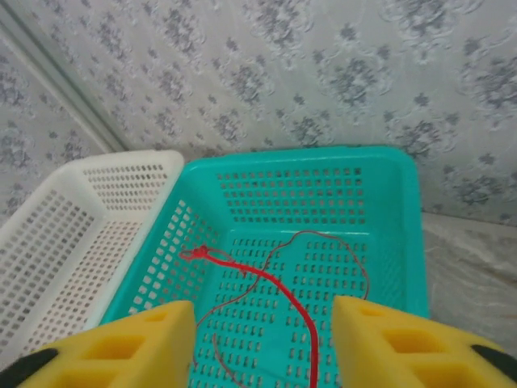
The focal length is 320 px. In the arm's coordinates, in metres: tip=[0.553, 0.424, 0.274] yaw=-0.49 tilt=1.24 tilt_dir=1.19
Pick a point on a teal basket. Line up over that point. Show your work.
Teal basket: at (408, 234)
Spot straight below the gripper: below the picture
Gap right in the picture ≈ 0.075 m
Gap up in the picture ≈ 0.107 m
Picture right, in the arm's axes = (cos(yaw), sin(yaw)) = (cos(-0.49), sin(-0.49)) = (0.882, -0.471)
Picture up, in the arm's axes = (-sin(yaw), cos(yaw)) = (0.471, 0.882)
Move = gap right × picture right + gap up × picture up = 0.075 × (0.882, -0.471) + 0.107 × (0.471, 0.882) = (0.117, 0.059) m
Goal = tip + move = (0.553, 0.424) + (0.117, 0.059) = (0.670, 0.483) m
Length of the move = √(0.117² + 0.059²) = 0.131 m
Lined up before the move (within 0.02 m)? 0.131 ≥ 0.02, so no
